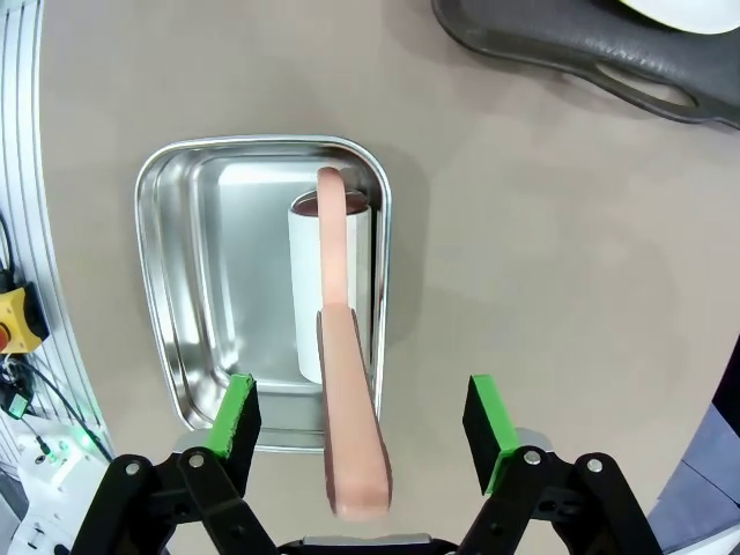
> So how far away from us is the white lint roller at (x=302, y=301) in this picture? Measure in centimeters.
approx. 22.3 cm
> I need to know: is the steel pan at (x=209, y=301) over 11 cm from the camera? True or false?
true
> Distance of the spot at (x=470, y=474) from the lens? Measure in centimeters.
approx. 33.3 cm
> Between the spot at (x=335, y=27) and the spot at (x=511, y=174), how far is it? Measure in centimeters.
approx. 13.4 cm
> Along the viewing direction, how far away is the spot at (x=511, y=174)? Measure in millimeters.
approx. 237 mm
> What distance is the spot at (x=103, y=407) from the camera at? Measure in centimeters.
approx. 30.4 cm
